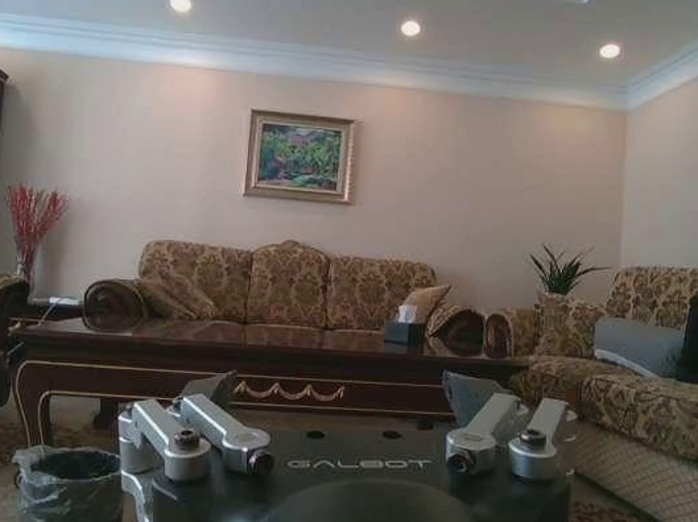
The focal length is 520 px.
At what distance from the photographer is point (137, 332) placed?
1.700 meters

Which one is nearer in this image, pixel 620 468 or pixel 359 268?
pixel 620 468

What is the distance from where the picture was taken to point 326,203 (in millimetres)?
3863

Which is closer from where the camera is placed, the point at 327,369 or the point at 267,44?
the point at 327,369

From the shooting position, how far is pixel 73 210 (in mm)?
3601

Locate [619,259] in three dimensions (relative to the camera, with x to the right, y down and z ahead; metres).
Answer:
(2.073, -0.015, 4.097)

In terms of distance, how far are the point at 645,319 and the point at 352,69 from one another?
261.8cm

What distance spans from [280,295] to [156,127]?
1.571m

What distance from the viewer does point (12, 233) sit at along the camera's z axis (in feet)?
11.590

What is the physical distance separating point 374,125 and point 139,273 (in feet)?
6.642

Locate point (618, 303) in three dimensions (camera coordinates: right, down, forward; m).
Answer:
(1.414, 0.227, 2.806)

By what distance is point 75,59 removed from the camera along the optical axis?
12.017 ft

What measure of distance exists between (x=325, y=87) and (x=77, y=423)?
2.843 m

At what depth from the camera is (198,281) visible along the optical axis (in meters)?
3.378

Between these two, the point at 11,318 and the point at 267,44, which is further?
the point at 267,44

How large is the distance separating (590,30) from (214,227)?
9.385 feet

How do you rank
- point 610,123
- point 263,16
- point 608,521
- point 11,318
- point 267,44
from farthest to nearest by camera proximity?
point 610,123 > point 267,44 > point 263,16 > point 11,318 > point 608,521

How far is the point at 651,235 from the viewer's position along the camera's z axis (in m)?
3.859

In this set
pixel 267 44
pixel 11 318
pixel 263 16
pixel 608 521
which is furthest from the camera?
pixel 267 44

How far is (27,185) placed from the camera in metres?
3.562

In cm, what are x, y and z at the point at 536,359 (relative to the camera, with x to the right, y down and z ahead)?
(86.4, 45.6, 244.5)

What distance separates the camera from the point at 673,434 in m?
1.595

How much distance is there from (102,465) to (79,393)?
17.46 inches
